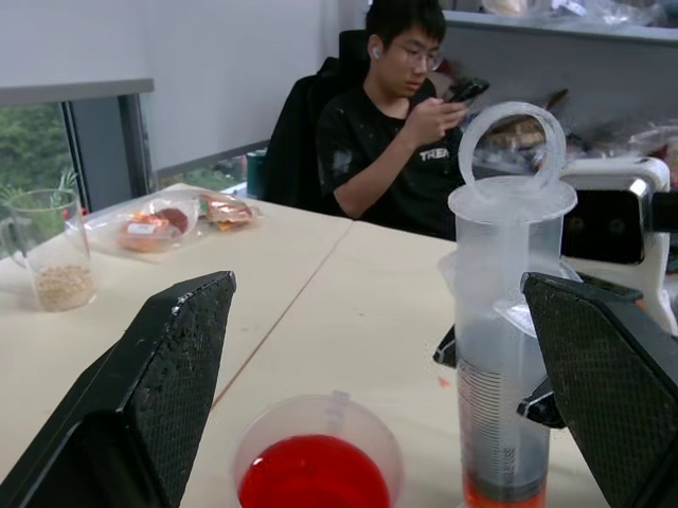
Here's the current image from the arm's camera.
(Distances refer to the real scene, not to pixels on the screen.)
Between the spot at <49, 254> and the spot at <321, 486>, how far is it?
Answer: ~15.0 inches
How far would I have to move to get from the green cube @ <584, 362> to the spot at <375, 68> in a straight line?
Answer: This image doesn't seem to have a green cube in it.
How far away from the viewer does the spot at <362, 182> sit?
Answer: Depth: 40.5 inches.
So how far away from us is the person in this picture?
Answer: Approximately 38.9 inches.
